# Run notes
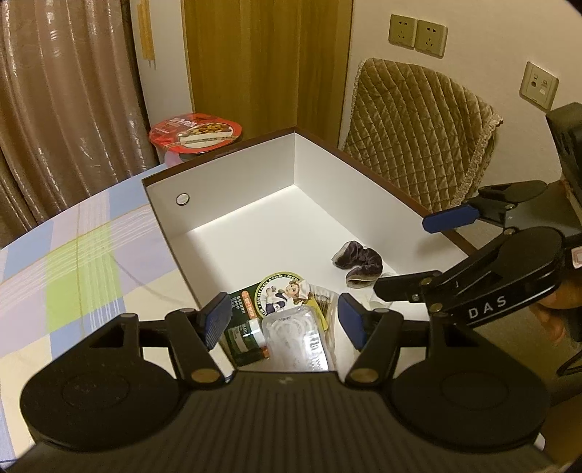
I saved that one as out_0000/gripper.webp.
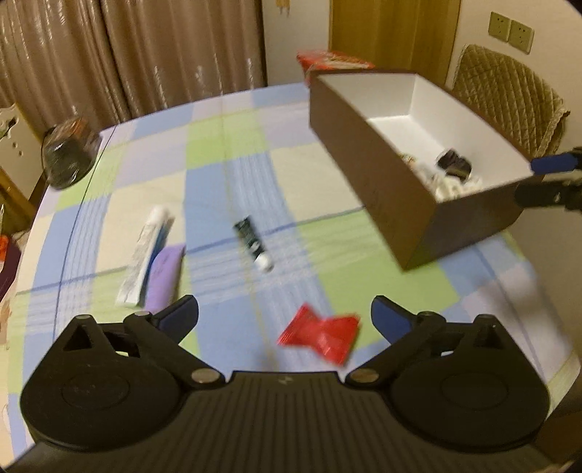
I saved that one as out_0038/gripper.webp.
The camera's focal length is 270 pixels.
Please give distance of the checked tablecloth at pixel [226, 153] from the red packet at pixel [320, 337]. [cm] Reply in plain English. It comes to 35.1 cm.
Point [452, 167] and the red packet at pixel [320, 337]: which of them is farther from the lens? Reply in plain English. That would be point [452, 167].
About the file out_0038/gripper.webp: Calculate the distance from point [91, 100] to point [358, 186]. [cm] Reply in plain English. 155.4 cm or so.
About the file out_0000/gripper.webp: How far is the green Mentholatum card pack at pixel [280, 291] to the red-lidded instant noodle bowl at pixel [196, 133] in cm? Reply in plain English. Around 31.3 cm.
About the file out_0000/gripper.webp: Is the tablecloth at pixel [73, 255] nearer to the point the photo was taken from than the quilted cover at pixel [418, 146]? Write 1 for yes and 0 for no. 1
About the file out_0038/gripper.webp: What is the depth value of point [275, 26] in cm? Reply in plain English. Around 96.1 cm.
